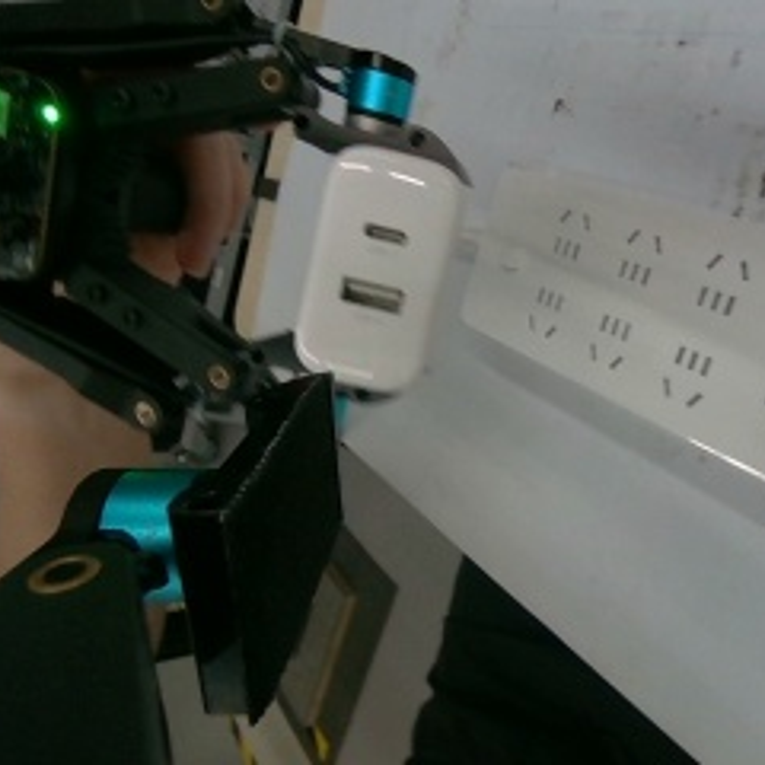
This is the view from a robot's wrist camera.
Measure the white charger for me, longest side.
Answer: around 5.5 cm
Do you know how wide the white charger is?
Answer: Just about 2.9 cm.
